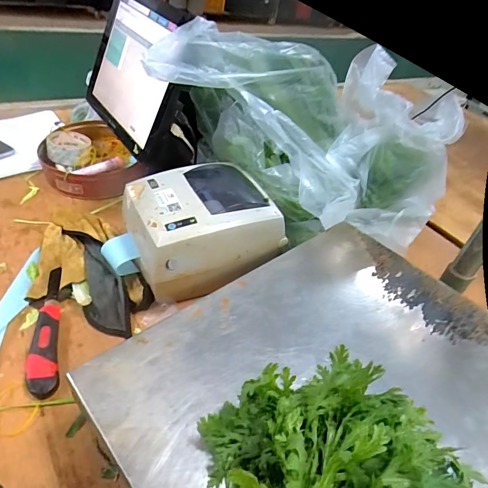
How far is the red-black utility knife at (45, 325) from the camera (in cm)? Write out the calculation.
Opposite edges: (50, 271), (49, 397)
Physical size across the line of sight ≈ 18.8 cm
Size in pixels = √((50 - 49)² + (397 - 271)²) = 126 px
Focal length ≈ 370 px
Distance = focal length · physical size / size in pixels = 370 · 18.8 / 126 = 55.2 cm
